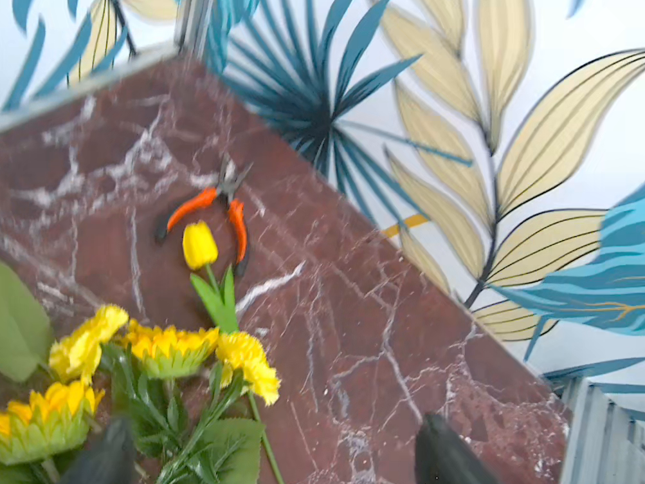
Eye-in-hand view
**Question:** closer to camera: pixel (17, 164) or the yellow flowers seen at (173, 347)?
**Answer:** the yellow flowers seen at (173, 347)

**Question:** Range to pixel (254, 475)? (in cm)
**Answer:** 39.4 centimeters

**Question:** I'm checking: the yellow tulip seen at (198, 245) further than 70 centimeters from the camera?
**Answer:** no

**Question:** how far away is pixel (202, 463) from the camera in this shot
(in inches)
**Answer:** 14.8 inches

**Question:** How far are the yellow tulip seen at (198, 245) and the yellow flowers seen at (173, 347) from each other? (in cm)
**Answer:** 11.7 centimeters

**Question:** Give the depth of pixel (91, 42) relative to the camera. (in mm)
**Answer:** 519 millimeters

